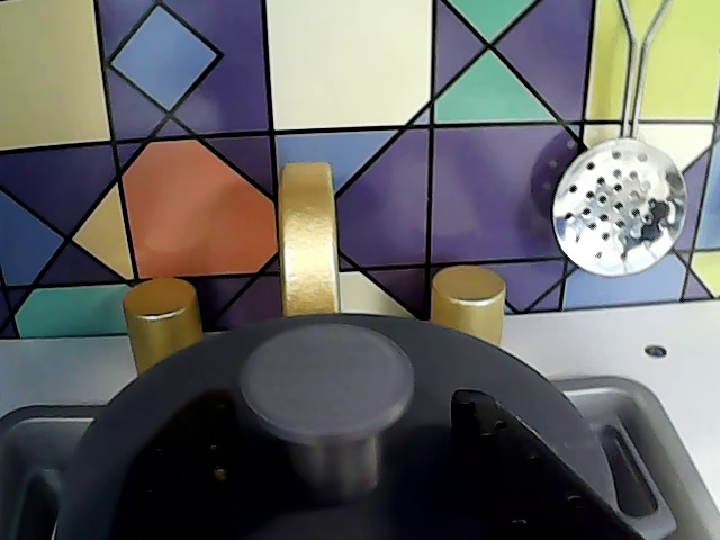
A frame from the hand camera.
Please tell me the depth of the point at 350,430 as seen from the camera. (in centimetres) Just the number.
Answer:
10.0
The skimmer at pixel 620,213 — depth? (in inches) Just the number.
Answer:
10.6
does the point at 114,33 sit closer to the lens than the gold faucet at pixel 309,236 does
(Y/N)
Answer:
N
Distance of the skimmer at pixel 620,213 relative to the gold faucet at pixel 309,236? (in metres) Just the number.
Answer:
0.127
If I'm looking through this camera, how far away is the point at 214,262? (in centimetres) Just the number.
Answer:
28.6
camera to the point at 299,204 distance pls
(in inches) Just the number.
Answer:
8.1
